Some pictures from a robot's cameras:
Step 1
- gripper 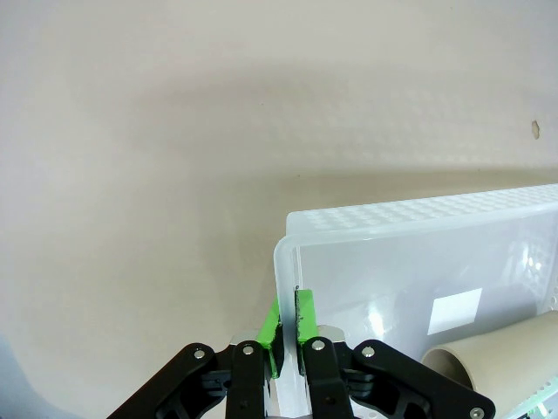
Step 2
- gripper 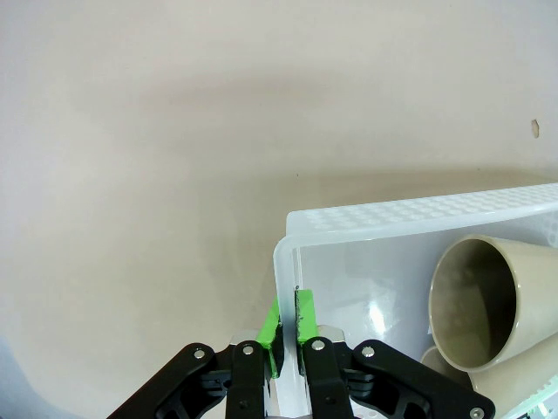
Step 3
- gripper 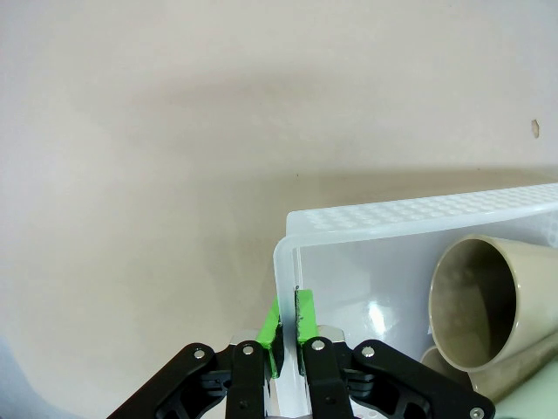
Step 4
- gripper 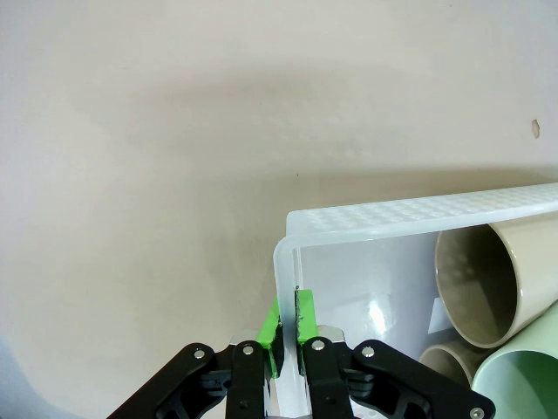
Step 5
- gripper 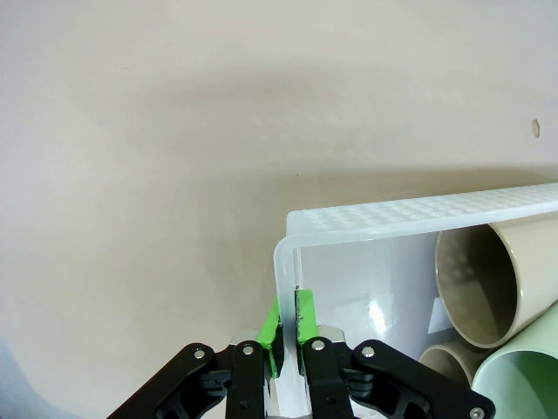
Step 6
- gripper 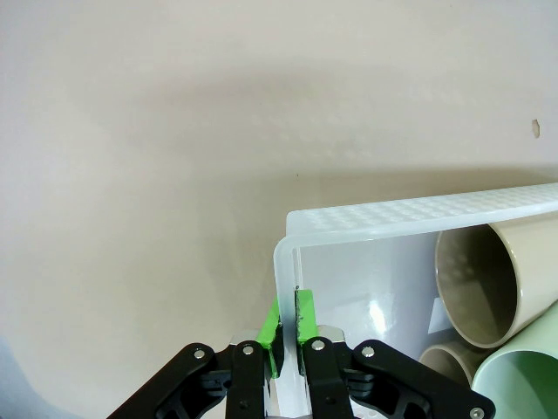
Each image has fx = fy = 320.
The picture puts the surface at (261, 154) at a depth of eight inches.
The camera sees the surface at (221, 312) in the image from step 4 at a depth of ten inches.
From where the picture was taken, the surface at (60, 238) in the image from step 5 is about nine inches away.
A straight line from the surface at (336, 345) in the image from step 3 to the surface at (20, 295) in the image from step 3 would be thirteen inches long.
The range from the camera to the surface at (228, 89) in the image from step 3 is eight inches.
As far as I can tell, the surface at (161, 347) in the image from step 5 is ten inches from the camera.
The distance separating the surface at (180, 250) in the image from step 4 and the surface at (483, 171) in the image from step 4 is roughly nine inches.
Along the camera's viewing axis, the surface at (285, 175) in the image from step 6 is eight inches out.
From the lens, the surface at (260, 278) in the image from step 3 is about nine inches away.
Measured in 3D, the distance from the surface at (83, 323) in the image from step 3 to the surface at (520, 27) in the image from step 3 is nineteen inches.
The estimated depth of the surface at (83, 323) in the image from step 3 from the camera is ten inches.
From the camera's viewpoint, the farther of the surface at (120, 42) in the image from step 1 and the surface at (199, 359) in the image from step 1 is the surface at (120, 42) in the image from step 1.
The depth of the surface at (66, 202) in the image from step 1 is nine inches.
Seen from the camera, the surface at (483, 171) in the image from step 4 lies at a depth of eight inches.
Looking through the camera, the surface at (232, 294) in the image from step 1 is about nine inches away.
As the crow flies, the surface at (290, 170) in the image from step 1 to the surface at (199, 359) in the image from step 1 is six inches.
